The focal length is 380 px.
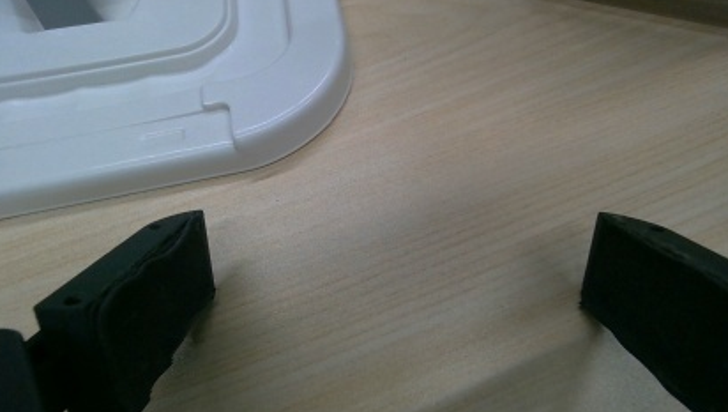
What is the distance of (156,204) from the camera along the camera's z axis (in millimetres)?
109

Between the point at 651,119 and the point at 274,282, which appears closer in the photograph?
the point at 274,282

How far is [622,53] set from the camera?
13.5cm

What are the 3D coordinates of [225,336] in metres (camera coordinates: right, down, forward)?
(-0.034, 0.033, 0.094)

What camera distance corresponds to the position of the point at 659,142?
0.12m

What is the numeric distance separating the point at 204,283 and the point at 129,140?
55 mm

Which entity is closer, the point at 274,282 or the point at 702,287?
the point at 702,287

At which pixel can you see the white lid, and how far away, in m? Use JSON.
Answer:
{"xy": [166, 92], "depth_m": 0.118}

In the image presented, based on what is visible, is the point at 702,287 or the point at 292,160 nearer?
the point at 702,287

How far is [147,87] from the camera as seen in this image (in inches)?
4.67

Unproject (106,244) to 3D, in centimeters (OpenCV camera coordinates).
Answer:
(-7.1, 1.1, 10.4)

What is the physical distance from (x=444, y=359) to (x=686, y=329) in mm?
48

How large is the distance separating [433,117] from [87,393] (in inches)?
4.25

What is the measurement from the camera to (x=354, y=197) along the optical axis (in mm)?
111

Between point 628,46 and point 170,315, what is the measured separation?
0.543ft

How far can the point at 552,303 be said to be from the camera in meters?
0.10

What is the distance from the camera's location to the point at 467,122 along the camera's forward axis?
0.12m

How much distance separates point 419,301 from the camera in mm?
99
